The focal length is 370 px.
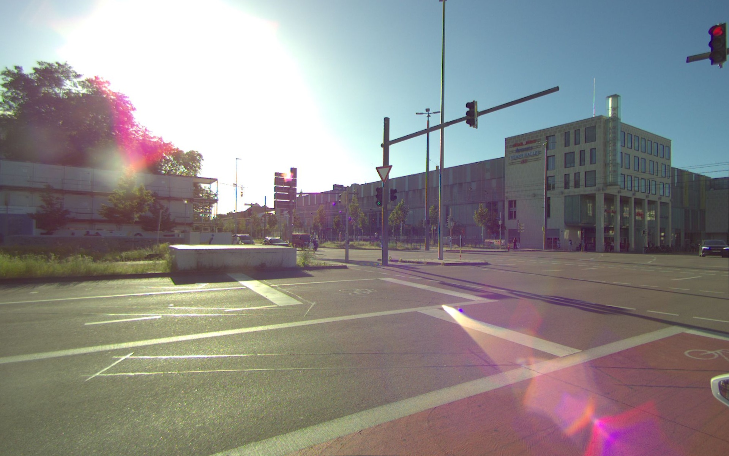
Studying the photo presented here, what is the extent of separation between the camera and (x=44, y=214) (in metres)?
36.0

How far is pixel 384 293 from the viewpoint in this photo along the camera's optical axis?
8.49m

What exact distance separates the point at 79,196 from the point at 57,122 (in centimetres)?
1706

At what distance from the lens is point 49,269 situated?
995cm

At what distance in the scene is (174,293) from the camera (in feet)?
26.3

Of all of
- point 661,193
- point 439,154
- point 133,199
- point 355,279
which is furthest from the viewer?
point 661,193

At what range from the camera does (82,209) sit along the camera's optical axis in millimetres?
39238

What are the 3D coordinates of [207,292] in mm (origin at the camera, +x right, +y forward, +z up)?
(-3573, 8388, -1323)

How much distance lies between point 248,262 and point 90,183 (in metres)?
38.1

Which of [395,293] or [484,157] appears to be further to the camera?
[484,157]

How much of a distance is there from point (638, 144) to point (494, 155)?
80.5 ft

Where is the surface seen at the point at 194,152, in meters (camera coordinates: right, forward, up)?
(-30.92, 66.93, 13.42)

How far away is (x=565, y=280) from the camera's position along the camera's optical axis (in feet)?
38.1

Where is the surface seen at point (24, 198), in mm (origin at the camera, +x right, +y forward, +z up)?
(-34473, 37541, 3063)

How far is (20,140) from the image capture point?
48269 millimetres

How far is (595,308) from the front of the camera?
733cm

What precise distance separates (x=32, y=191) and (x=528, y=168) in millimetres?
71869

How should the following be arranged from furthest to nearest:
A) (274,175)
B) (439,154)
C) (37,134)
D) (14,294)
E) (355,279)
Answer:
(37,134)
(274,175)
(439,154)
(355,279)
(14,294)

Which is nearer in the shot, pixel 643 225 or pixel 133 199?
pixel 133 199

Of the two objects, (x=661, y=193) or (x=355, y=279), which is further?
(x=661, y=193)

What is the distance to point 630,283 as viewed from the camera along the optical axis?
11.2 m

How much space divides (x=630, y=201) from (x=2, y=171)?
285ft

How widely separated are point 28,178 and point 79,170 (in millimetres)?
4278
